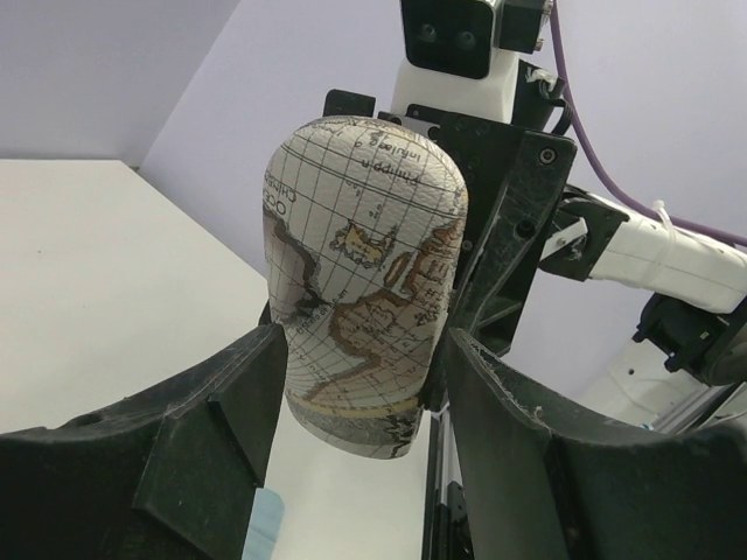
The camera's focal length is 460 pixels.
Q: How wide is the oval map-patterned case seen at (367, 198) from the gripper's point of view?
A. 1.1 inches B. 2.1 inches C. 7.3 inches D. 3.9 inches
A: B. 2.1 inches
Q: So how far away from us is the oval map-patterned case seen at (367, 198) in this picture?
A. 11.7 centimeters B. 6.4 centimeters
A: A. 11.7 centimeters
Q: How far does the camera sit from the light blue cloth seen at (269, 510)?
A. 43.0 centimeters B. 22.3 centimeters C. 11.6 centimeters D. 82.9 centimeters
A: A. 43.0 centimeters
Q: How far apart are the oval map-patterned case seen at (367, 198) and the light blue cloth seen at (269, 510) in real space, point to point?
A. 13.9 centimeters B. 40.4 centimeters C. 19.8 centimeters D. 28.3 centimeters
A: B. 40.4 centimeters
